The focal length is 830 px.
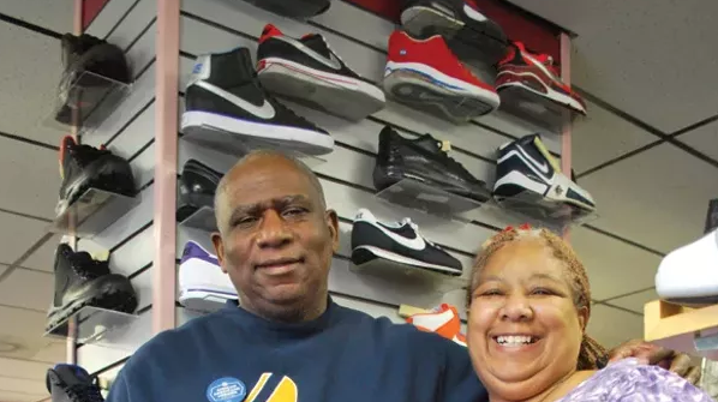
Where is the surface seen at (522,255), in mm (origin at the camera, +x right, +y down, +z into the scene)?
(248, 82, 1249)

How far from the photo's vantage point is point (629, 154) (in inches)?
147

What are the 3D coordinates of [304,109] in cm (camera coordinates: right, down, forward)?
(-15, -25, 226)

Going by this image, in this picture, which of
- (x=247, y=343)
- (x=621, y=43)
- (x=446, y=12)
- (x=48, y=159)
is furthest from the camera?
(x=48, y=159)

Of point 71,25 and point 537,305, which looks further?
point 71,25

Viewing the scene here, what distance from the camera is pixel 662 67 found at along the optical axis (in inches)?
121

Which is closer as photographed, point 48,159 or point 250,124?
point 250,124

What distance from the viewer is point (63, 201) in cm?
223

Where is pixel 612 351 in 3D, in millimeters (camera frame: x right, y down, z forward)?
(453, 268, 1468)

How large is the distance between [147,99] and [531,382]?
1.33 metres

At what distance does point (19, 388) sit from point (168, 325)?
8002 mm

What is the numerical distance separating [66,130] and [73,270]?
509mm

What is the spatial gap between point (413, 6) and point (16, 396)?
8.68 m

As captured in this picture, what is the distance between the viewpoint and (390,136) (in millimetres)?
2290

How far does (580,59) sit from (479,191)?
0.91 meters

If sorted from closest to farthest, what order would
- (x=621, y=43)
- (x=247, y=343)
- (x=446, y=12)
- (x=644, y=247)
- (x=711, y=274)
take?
(x=711, y=274) < (x=247, y=343) < (x=446, y=12) < (x=621, y=43) < (x=644, y=247)

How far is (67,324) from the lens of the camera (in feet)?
7.48

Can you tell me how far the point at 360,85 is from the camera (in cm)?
219

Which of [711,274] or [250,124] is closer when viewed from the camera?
[711,274]

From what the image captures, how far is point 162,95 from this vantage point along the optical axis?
2.02 metres

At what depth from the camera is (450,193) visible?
2.37 metres

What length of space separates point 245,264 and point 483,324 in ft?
1.40

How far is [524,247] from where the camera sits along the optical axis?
1259 millimetres
